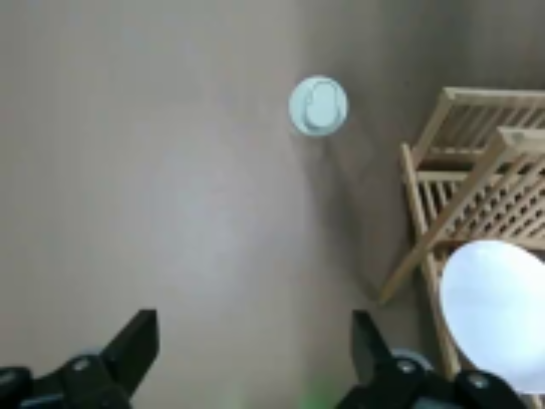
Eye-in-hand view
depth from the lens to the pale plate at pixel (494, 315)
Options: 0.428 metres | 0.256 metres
0.428 metres
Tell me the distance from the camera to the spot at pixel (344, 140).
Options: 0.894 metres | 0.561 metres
0.561 metres
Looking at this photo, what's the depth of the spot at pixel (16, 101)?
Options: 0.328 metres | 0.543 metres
0.543 metres
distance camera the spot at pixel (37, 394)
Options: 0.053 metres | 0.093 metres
0.093 metres
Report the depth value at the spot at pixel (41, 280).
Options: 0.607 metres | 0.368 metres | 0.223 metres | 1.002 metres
0.607 metres
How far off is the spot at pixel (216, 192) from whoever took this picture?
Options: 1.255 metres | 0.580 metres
0.580 metres
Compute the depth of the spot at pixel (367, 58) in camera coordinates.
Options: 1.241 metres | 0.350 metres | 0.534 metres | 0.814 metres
0.534 metres
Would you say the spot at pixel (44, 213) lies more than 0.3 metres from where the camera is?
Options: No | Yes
Yes
